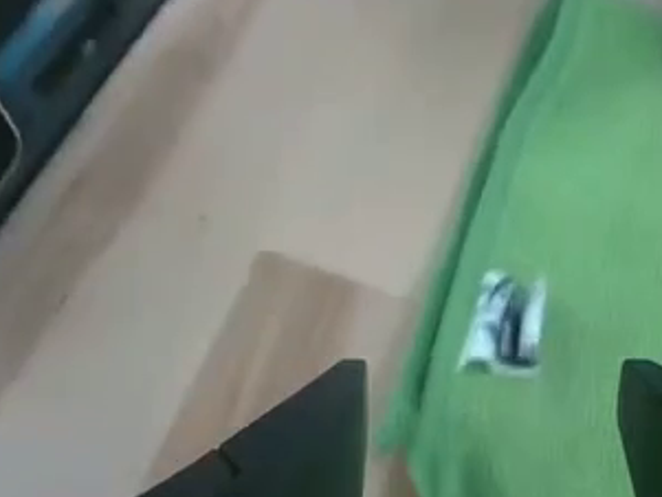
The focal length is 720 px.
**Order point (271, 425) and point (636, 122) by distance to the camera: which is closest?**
point (271, 425)

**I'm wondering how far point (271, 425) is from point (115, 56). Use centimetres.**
13.9

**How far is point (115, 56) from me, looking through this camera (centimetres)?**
19.1

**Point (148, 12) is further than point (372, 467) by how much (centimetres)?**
6.0

